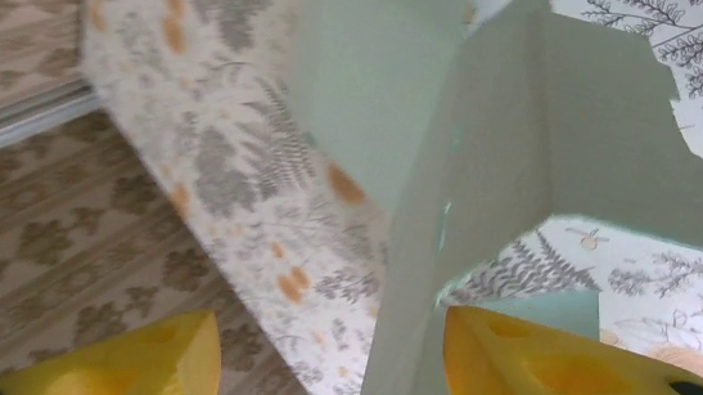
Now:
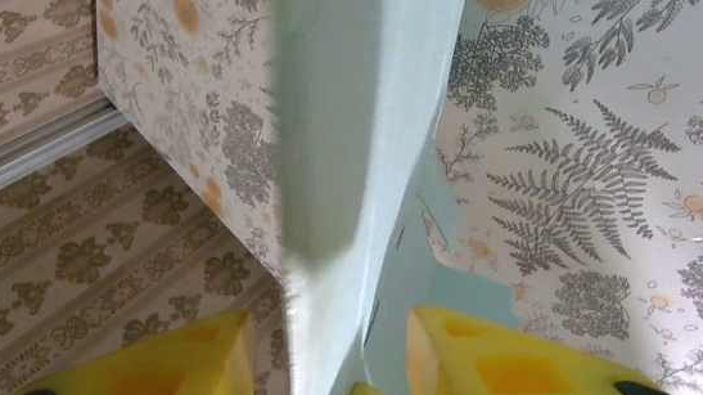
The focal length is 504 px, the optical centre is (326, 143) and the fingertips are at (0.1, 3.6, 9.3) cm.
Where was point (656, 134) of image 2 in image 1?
[583, 273]
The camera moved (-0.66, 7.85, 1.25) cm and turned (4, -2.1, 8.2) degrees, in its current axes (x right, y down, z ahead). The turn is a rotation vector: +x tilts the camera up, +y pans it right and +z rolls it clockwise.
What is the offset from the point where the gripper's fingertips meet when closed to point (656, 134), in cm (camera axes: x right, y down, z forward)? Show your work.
Match in image 1: (583, 273)
Lens distortion: small
With the camera's turn undone = (583, 273) rotated by (-4, 2.1, -8.2) degrees = (631, 273)
Disparity in y = 273 − 134 = 139 px
Pixels from centre = 273 − 143 = 130 px
Depth = (focal length × move down − pixels from centre × move ahead) / disparity = (504 × 7.85 − 130 × 1.25) / 139 = (3956.4 − 162.5) / 139 = 3793.9 / 139 = 27.3 cm
Right of the camera ≈ 18.1 cm
Down from the camera ≈ -0.5 cm
From the fingertips = (right, down, depth) − fingertips = (18.1, -0.5, 27.3) − (0.1, 3.6, 9.3) = (18.0, -4.1, 18.0) cm
Between the fingers? no
